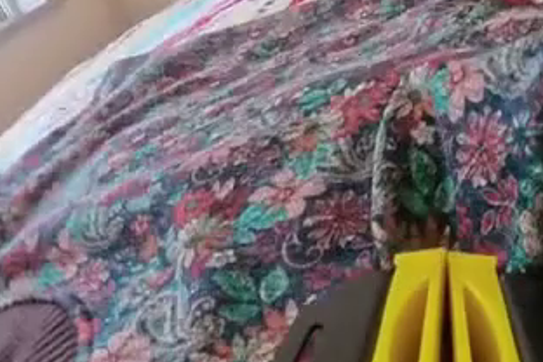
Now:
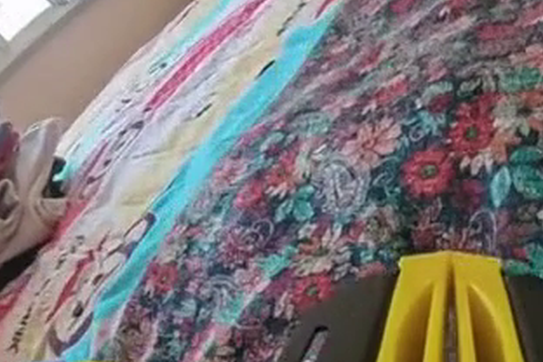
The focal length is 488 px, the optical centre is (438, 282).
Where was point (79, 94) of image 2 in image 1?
[8, 114]
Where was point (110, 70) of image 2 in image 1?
[42, 93]
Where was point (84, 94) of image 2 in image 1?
[13, 114]
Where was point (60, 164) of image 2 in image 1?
out of view
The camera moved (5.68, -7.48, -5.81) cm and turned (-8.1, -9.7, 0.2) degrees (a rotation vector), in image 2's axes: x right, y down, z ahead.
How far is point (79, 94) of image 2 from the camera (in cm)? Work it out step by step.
Match in image 1: (8, 114)
Lens distortion: too large to triangulate
Estimated depth ≈ 146.1 cm
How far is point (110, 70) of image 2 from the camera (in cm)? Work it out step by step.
Match in image 1: (42, 93)
Lens distortion: too large to triangulate
Estimated depth ≈ 155.9 cm
